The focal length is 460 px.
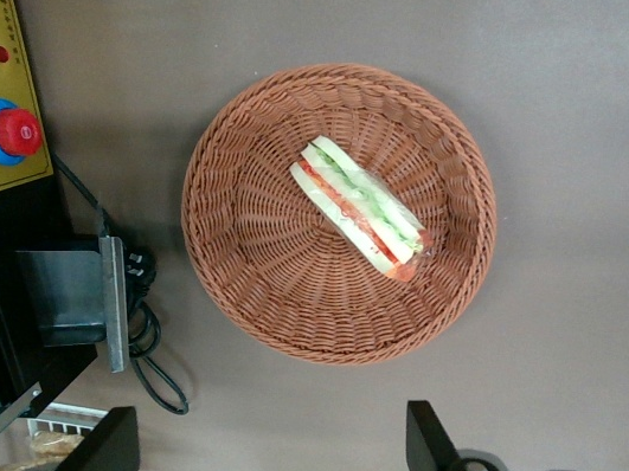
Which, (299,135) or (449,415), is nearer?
(299,135)

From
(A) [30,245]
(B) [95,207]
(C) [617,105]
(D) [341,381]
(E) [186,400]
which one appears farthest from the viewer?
(E) [186,400]

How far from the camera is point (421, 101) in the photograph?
1.251 feet

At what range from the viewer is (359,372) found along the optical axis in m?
0.540

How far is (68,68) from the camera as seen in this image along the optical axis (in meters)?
0.472

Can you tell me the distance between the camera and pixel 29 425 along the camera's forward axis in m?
0.631

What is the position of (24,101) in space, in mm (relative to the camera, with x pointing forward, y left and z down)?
(456, 276, -128)

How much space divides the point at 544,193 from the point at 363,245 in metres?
0.206

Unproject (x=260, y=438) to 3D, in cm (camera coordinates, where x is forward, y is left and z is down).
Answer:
(59.8, 7.1, 26.7)

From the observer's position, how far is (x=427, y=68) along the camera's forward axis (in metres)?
0.420

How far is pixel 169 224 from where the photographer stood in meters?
0.512

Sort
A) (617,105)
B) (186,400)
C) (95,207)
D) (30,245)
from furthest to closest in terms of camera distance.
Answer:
1. (186,400)
2. (95,207)
3. (30,245)
4. (617,105)

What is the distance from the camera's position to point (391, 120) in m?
0.430

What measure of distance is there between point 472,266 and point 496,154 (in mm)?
112

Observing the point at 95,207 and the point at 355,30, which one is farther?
the point at 95,207

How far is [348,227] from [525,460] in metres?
0.410

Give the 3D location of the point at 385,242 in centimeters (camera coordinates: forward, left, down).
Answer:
(35.6, -5.6, 0.5)

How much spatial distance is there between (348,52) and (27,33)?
31.4cm

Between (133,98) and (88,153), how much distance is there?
81mm

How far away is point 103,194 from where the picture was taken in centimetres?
51.3

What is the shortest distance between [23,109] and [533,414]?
24.60 inches

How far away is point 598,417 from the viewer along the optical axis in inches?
20.16
